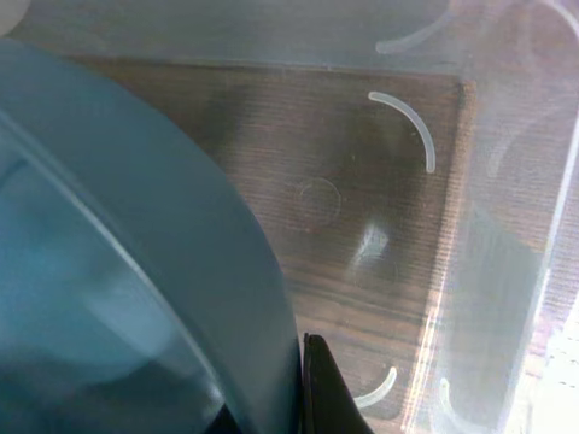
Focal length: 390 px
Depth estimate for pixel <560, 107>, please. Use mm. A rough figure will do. It's about 138 millimetres away.
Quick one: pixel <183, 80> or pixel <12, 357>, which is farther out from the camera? That would be pixel <183, 80>.
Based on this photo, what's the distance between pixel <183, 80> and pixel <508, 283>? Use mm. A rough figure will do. I get 162 millimetres.
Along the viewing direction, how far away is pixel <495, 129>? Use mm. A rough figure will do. Roughly 145 millimetres.
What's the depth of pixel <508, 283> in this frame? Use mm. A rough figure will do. 157 millimetres from the camera.
